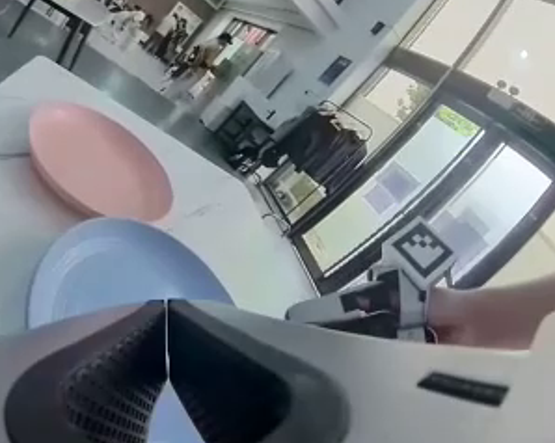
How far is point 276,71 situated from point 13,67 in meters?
3.999

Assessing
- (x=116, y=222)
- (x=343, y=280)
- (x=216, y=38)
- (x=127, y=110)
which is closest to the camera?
(x=116, y=222)

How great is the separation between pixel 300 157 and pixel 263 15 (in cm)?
319.7

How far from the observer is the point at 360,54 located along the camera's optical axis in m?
3.606

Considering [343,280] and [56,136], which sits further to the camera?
[343,280]

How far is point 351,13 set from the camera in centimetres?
389.4

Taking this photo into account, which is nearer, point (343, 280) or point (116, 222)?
point (116, 222)

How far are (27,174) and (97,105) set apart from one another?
326 mm

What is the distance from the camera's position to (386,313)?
314mm

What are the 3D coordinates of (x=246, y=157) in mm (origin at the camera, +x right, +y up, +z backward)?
(-395, 879, -3885)

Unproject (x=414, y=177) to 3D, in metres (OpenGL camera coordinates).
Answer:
(1.457, 0.409, -3.098)

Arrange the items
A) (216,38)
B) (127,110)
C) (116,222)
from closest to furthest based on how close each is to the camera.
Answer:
(116,222) → (127,110) → (216,38)

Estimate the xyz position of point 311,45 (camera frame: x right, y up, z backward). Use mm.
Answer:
(727, 2731, -4182)

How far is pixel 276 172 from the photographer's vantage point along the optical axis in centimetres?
425.1

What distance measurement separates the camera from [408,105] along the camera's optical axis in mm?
3437

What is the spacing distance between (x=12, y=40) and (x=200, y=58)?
3.267 metres

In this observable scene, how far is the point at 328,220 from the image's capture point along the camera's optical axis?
352.0cm

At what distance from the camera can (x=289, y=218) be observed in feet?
12.622

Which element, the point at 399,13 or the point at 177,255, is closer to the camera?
the point at 177,255

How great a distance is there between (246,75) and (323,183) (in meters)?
2.509

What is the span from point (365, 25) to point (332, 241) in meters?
3.043

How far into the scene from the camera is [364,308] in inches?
12.61

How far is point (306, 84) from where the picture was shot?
3997 millimetres
